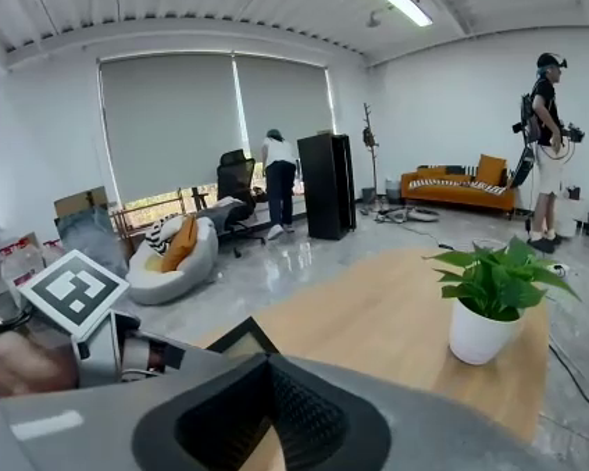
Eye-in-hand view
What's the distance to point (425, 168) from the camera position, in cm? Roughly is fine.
Approximately 320 cm.

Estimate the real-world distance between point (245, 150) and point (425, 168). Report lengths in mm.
That's roughly 2865 mm.

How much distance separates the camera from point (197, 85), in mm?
Roughly 2158 mm.

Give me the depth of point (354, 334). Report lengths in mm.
About 348 mm.

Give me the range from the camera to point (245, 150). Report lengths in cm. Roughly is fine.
Around 267 cm.

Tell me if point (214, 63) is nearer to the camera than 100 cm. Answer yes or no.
No.

